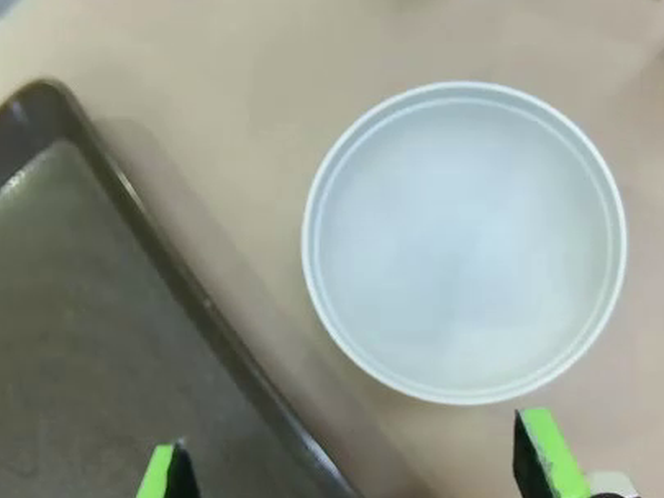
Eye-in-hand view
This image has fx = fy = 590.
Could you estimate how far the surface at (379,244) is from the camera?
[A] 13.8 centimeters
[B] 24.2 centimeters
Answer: [B] 24.2 centimeters
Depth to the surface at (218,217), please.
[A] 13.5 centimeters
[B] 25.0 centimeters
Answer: [B] 25.0 centimeters
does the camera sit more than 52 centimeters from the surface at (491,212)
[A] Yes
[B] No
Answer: [B] No
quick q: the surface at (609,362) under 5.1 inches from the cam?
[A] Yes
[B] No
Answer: [B] No
